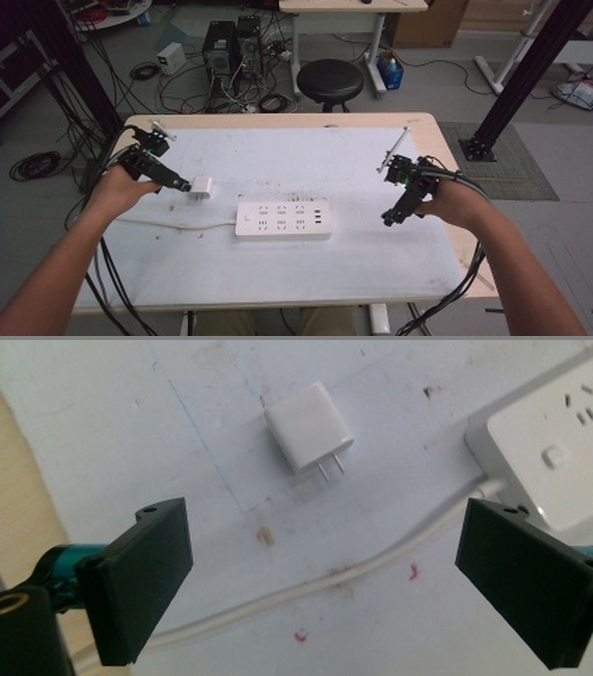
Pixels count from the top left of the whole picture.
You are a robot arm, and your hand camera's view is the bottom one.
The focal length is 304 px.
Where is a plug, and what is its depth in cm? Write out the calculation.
Location: (309, 427)
Edges: (283, 451), (344, 418)
Size in pixels = √((344 - 283)² + (451 - 418)²) = 69 px
True size ≈ 4.7 cm
Depth = focal length × true size / size in pixels = 304 × 4.7 / 69 = 20.7 cm
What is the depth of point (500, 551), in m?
0.085
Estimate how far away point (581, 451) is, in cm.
19.0
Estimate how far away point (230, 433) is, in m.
0.239
